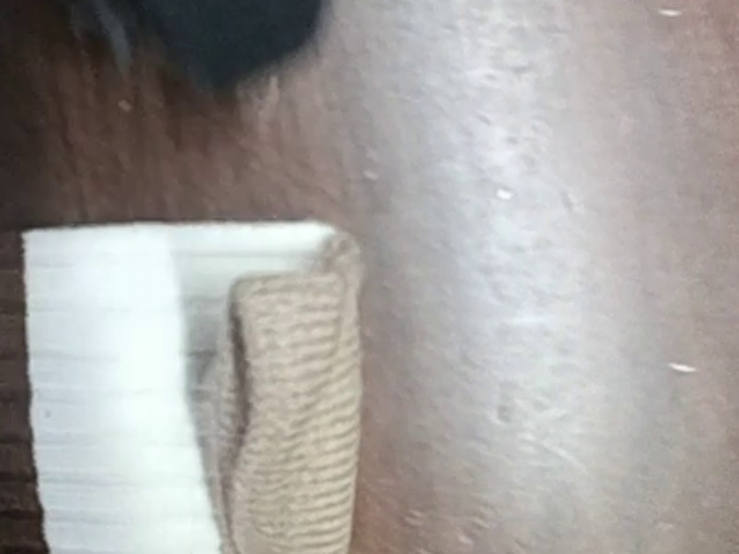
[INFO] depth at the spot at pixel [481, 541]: 10.2 cm.
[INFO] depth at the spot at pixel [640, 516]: 10.7 cm.
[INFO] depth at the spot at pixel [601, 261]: 10.1 cm.
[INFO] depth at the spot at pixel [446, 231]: 9.6 cm.
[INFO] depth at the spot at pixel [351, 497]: 9.2 cm.
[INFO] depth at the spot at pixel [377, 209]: 9.4 cm.
